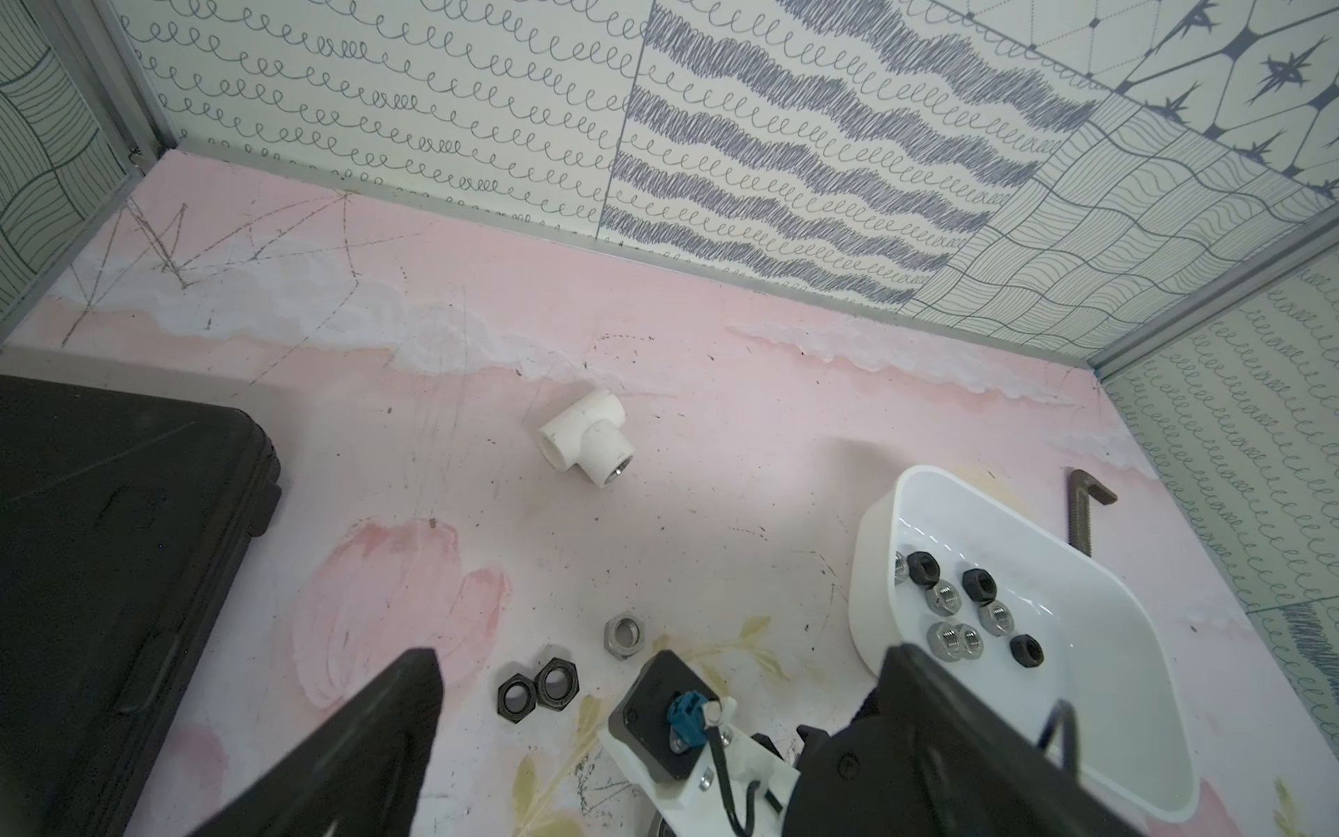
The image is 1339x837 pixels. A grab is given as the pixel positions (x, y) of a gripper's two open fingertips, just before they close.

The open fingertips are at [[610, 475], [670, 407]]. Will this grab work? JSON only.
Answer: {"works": false, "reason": "finger_hits_object"}

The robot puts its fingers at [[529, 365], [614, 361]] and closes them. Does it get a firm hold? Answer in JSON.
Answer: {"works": false, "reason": "misses"}

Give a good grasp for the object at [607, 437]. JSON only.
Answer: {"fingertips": [[529, 424], [641, 468]]}

